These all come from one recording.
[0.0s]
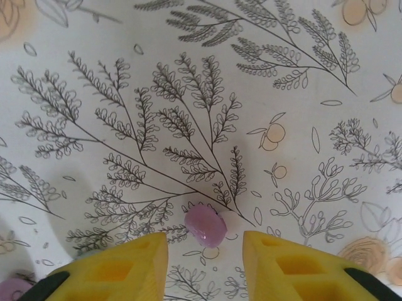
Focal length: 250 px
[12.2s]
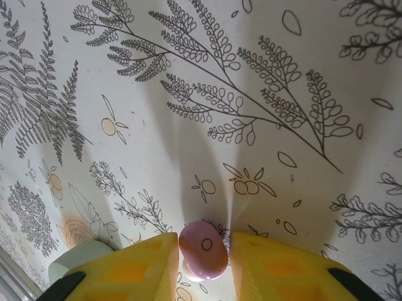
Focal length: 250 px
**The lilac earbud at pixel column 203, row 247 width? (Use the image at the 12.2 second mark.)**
1.5 cm

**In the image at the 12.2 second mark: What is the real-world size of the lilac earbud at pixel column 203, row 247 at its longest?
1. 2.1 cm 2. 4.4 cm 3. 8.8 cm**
1. 2.1 cm

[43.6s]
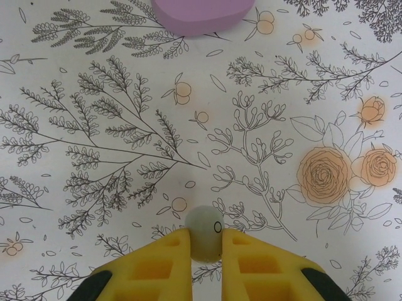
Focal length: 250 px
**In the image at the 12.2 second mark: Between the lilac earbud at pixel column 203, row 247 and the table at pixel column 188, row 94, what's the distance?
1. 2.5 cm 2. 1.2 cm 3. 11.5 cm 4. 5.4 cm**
4. 5.4 cm

